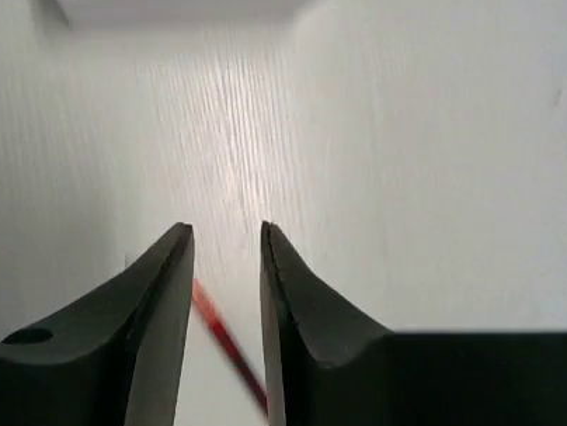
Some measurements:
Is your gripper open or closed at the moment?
It's open, with a gap between the fingers.

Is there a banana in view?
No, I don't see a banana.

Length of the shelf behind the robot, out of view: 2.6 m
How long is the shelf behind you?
2.6 m

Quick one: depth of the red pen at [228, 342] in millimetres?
333 mm.

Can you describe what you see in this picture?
My two dark gripper fingers are over a pale, faintly grained surface, with a thin red, stick-like object partly hidden behind one of them.

